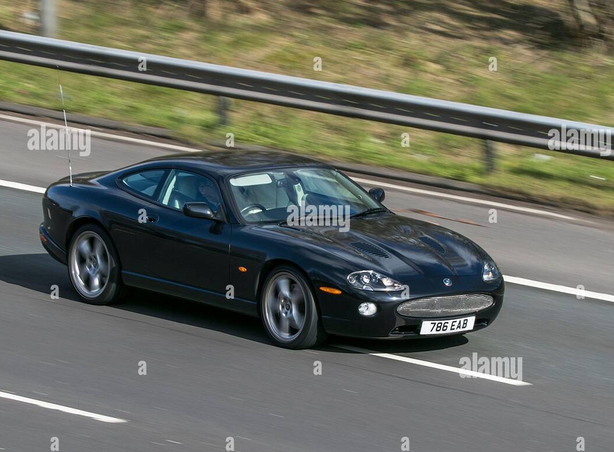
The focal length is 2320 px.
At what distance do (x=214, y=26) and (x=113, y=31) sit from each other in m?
1.91

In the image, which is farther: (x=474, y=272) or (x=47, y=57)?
(x=47, y=57)

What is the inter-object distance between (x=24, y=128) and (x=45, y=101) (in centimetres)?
284

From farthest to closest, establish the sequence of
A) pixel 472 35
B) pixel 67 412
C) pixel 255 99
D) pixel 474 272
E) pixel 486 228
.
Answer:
pixel 472 35, pixel 255 99, pixel 486 228, pixel 474 272, pixel 67 412

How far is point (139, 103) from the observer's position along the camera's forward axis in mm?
36498

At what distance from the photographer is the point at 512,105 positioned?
1487 inches

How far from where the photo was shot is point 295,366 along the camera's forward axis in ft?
57.3

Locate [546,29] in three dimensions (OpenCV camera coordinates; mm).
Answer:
(4430, -3630, 42883)

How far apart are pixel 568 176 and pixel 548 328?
10.7 meters

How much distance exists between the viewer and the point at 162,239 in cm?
1963

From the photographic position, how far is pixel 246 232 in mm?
18768

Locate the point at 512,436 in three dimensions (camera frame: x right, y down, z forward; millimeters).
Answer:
(1345, 1376, 15148)

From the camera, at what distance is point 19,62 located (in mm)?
36481

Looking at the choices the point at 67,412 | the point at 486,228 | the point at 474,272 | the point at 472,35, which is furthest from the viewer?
the point at 472,35

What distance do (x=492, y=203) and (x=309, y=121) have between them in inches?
275

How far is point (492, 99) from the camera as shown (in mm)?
38159

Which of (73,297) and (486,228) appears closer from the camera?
(73,297)

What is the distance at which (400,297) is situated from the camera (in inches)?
690

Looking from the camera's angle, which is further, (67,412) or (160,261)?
(160,261)

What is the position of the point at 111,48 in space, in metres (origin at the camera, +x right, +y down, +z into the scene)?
(-3.03, -2.74, 35.88)

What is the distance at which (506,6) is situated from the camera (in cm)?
4514

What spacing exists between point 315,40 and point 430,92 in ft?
16.8

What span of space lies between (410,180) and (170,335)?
12.0 metres
